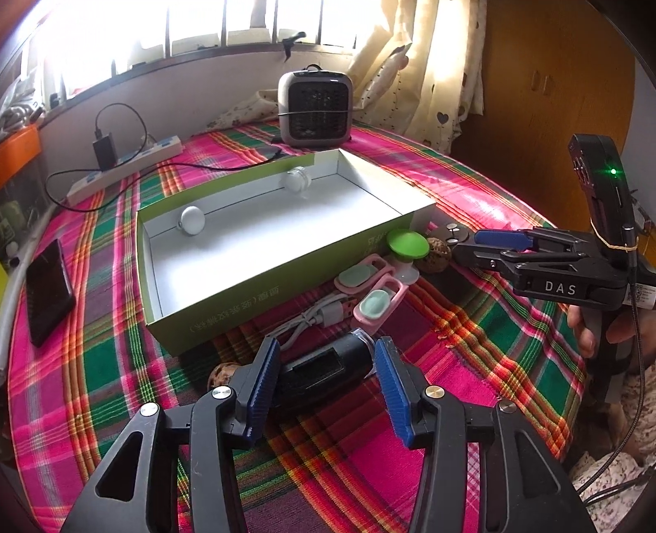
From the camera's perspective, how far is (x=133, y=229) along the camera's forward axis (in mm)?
219

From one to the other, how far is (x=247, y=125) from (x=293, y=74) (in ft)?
0.830

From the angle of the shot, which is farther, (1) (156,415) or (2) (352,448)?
(2) (352,448)

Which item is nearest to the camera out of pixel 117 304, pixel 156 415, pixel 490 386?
pixel 156 415

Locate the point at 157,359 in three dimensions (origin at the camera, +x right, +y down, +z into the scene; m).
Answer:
(-0.110, 0.058, 0.129)

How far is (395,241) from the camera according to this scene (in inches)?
6.91

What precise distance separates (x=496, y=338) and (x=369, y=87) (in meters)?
0.648

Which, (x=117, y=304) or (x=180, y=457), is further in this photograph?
(x=117, y=304)

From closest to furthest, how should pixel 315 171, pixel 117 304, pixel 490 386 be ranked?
pixel 490 386
pixel 117 304
pixel 315 171

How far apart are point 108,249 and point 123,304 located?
97 mm

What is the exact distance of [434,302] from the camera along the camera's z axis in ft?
0.576

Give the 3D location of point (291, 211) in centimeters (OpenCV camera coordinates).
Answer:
(-3.6, -5.4, 24.3)

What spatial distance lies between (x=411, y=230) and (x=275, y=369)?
0.527 feet

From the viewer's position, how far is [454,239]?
0.202m

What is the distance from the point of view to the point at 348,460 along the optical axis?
0.100 m

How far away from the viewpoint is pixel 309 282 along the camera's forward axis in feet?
0.550

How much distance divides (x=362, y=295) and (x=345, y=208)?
119 mm

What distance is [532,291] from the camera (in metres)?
0.112

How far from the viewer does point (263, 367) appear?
89 millimetres

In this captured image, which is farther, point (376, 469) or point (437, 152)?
point (437, 152)

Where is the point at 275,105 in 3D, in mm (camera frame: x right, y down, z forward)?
(-124, -388, 514)

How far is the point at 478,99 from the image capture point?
73.5 cm

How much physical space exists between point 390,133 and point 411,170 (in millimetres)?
225
